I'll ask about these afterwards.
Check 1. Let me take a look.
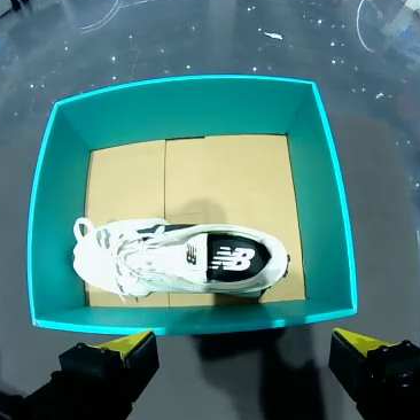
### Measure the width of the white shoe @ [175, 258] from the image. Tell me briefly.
The estimated width of the white shoe @ [175, 258] is 7.6cm.

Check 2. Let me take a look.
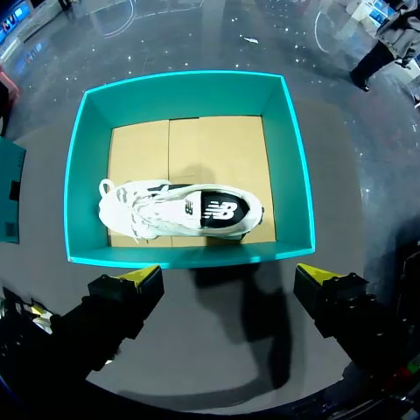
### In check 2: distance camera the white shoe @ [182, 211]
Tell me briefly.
Measured from the camera, the white shoe @ [182, 211] is 25.3cm away.

